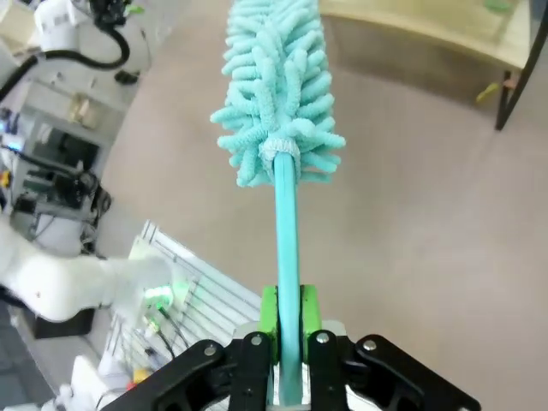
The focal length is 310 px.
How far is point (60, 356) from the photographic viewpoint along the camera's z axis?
84.25 inches

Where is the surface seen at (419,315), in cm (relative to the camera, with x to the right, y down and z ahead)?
(21.4, 14.9, 39.5)

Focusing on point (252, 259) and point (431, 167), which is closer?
point (431, 167)

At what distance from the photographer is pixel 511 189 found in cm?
36.0

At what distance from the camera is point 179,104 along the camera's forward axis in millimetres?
648

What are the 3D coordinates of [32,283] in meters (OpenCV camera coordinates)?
(-0.412, 0.123, 0.407)

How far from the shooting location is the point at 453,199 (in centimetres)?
39.8

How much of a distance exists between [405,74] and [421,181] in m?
0.19

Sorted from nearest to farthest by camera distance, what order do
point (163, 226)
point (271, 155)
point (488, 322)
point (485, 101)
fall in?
1. point (271, 155)
2. point (488, 322)
3. point (485, 101)
4. point (163, 226)

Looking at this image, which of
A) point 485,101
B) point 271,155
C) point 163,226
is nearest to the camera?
point 271,155

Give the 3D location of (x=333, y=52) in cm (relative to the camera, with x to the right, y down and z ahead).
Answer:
(11.4, -29.5, 51.1)

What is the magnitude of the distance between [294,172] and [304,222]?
1.171 feet

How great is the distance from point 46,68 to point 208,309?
2.258 ft

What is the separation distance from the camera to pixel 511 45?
0.24 m

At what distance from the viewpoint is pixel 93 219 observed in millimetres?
2012

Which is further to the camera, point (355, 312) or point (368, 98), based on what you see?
point (368, 98)

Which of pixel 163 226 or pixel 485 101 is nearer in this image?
pixel 485 101

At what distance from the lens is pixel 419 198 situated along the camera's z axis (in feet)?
1.38

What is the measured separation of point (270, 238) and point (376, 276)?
18.3cm

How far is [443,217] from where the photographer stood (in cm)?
40.1

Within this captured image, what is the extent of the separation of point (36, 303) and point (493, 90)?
2.742 ft

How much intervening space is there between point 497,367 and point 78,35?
1.02 metres

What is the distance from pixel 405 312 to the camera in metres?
0.41
